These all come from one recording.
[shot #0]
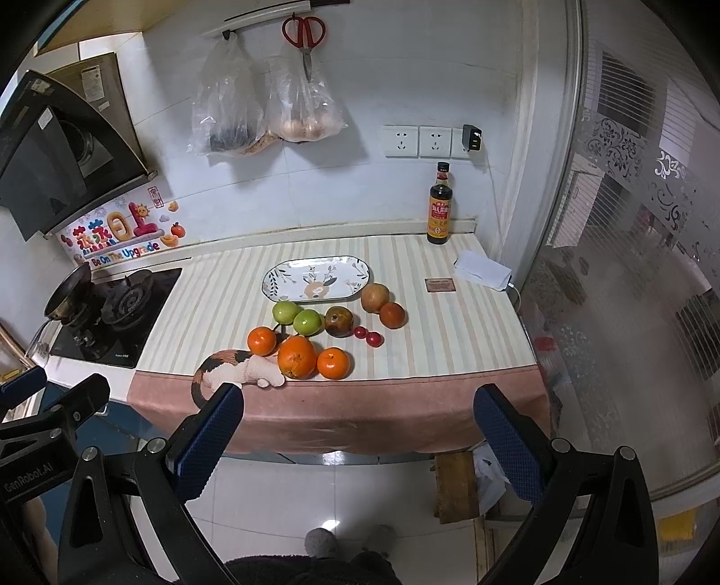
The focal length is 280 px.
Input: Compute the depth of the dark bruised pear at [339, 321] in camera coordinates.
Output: 568 millimetres
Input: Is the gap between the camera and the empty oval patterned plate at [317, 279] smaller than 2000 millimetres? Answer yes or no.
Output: yes
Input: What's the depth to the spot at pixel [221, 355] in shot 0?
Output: 587 millimetres
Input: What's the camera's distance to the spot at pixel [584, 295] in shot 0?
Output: 483 millimetres
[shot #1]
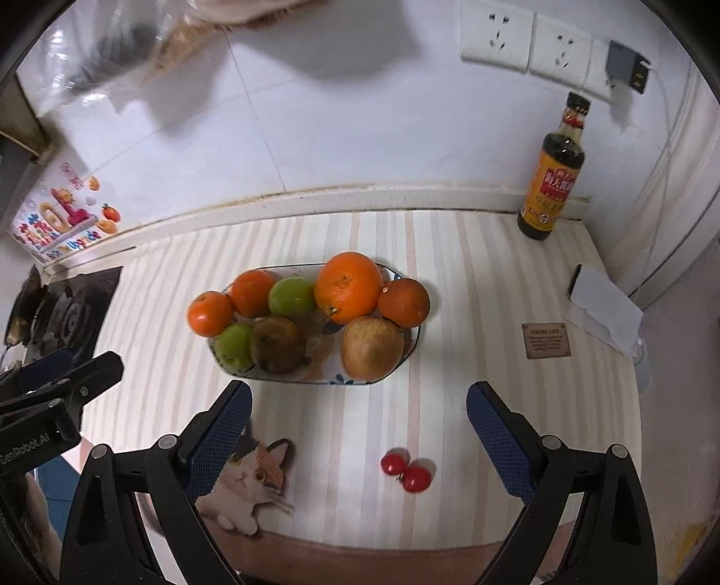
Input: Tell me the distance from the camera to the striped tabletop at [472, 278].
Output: 359 millimetres
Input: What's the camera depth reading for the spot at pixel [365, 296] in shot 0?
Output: 616 millimetres
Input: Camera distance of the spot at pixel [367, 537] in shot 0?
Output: 849 millimetres
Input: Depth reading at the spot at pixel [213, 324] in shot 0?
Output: 651 millimetres
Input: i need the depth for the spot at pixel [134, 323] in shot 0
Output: 664 millimetres
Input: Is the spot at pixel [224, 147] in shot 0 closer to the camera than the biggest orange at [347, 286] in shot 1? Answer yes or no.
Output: no
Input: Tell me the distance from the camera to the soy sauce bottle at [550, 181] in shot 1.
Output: 280 millimetres
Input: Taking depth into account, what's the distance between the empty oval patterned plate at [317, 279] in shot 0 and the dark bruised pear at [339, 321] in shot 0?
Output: 193 millimetres
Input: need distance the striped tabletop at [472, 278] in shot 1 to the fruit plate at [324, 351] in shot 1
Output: 220 millimetres
